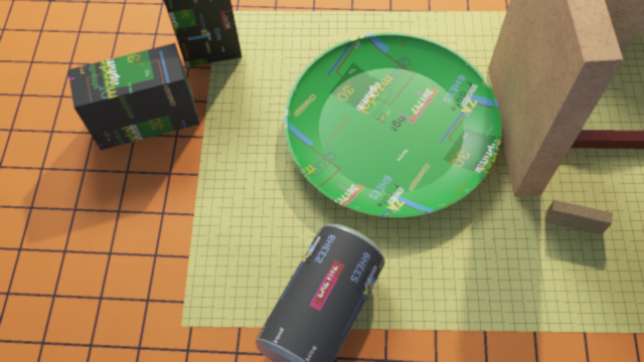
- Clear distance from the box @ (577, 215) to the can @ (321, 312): 6.5 in
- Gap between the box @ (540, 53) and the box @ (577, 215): 0.7 in
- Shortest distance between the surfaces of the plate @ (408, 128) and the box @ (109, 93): 3.5 in
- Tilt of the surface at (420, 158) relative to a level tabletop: 0 deg
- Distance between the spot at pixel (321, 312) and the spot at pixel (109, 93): 11.2 in
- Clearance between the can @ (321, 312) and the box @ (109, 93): 7.3 in
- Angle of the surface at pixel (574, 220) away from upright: 1 deg
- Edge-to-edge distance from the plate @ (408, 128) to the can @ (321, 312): 1.3 in
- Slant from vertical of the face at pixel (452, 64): 59 deg
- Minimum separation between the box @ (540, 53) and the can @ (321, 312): 5.9 in
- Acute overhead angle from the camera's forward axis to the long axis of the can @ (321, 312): 31 deg
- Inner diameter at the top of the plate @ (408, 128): 8.3 in
